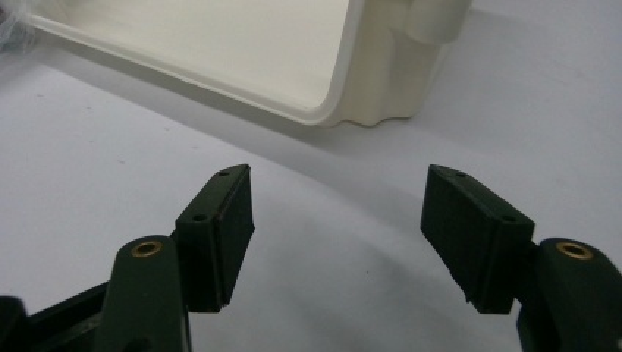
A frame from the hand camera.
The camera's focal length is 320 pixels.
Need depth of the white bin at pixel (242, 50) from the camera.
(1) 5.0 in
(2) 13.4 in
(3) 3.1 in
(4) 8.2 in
4

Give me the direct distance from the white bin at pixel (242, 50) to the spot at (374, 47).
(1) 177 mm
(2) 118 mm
2

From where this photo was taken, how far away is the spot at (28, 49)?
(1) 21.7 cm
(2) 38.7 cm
1

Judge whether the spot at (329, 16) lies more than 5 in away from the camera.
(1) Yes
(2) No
1

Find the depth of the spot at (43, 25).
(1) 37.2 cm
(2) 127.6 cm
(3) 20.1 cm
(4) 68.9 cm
3

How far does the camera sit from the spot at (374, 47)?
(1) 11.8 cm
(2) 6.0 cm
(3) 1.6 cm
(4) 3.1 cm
1

